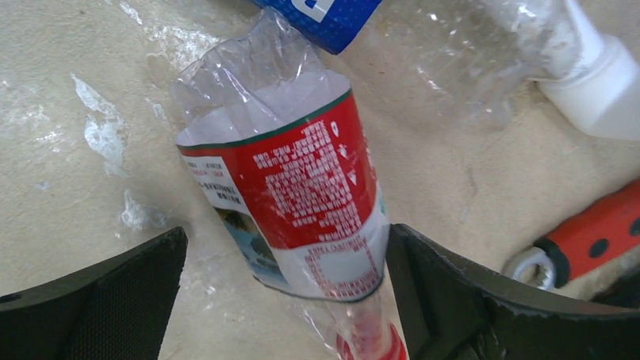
Which side of the wrench at (596, 235) would I tap, left or right as seen in the image, to move it closer to the bottle at (470, 36)?
right

Sweeping the white cap at (596, 96) closer to the bottle at (470, 36): fingers go on which side of the white cap at (596, 96), right or left, in the camera view?
right

Going by the picture, should the wrench at (596, 235) be shifted right or left to make it less off-centre?
left

